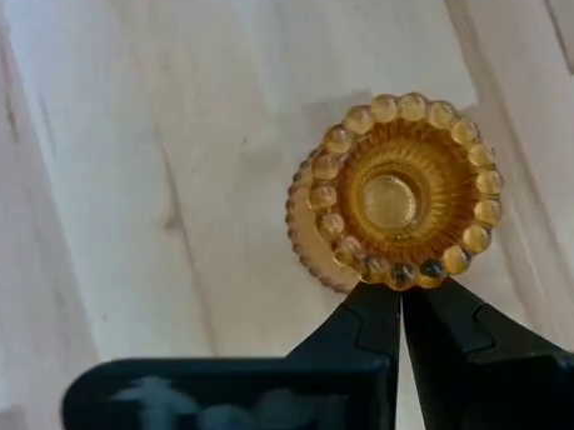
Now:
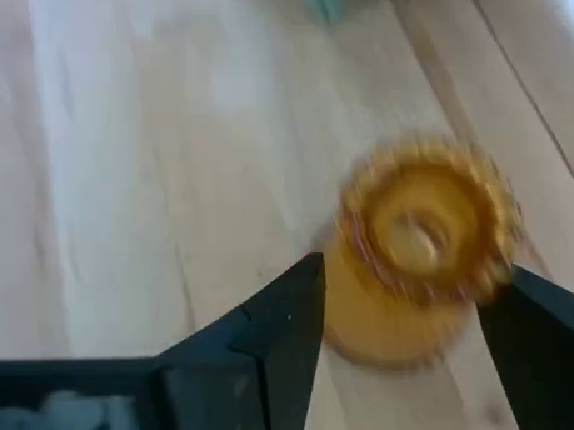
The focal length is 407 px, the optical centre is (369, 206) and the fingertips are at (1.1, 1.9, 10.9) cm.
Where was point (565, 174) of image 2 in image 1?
[561, 65]
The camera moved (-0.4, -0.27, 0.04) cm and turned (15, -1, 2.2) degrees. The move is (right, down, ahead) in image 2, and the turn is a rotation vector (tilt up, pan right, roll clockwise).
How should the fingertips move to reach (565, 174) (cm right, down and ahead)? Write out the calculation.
Same point in image 1: (561, 65)
Lens distortion: small
Without the rotation = (561, 65) rotated by (-15, 1, -2.2) degrees = (556, 169)
Shift in x = 556 - 565 = -9 px, too small to triangulate
Depth by eye: about 18.7 cm
Right of the camera = (x - centre x) * depth / focal length = (565 - 369) * 18.7 / 407 = 9.0 cm
Down from the camera = (y - centre y) * depth / focal length = (174 - 206) * 18.7 / 407 = -1.5 cm
Offset = (right, down, depth) - fingertips = (9.0, -1.5, 18.7) - (1.1, 1.9, 10.9) = (7.9, -3.4, 7.8) cm
Would closing now pinch that exact spot? no
